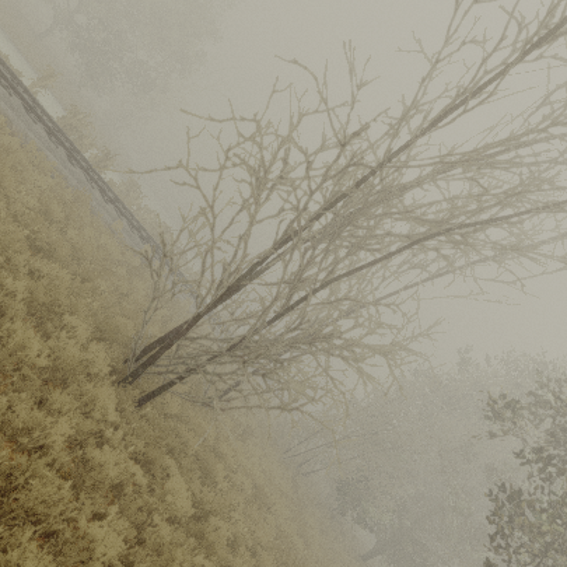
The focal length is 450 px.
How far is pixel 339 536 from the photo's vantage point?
73.3ft

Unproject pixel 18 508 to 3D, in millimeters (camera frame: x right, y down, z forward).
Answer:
(-2507, 2143, 4005)

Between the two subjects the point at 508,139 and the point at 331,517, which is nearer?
the point at 508,139

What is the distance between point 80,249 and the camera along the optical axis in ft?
37.9

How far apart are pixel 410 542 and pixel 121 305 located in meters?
23.2

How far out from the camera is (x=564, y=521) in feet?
27.2

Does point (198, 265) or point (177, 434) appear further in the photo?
point (198, 265)

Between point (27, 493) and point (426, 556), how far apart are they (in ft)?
86.6

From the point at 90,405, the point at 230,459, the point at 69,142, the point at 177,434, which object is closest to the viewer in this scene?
the point at 90,405

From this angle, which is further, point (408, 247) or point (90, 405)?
point (408, 247)

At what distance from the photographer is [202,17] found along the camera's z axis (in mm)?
34785

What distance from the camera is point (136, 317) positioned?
1121cm

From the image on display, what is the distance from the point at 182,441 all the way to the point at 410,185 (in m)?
7.24

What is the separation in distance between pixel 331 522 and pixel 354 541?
492cm

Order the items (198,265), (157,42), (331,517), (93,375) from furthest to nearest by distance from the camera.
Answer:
(198,265)
(157,42)
(331,517)
(93,375)

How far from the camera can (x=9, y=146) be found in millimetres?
10357

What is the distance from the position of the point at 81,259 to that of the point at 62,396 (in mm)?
6347

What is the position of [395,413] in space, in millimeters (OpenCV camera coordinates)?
(5688, 6720, 22459)

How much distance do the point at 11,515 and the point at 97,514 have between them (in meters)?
1.81

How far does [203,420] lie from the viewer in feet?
40.8

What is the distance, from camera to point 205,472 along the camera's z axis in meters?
9.82

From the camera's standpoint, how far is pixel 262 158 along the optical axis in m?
7.71
